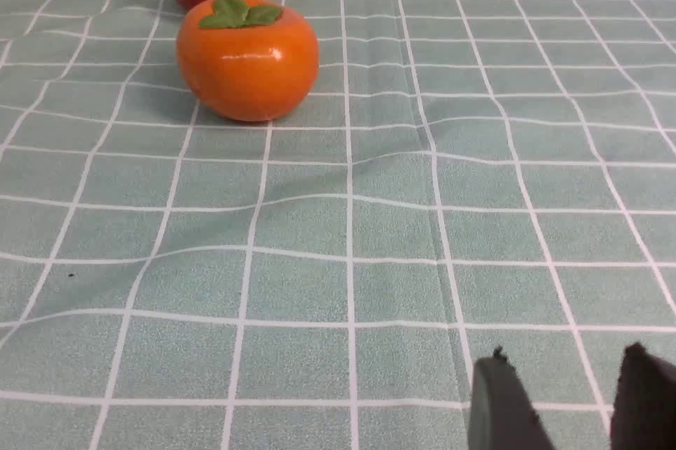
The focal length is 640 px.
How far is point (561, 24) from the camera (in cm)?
47.0
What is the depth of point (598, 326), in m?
0.272
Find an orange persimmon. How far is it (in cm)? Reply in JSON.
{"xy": [247, 55], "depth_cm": 35.1}
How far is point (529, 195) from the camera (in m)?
0.333
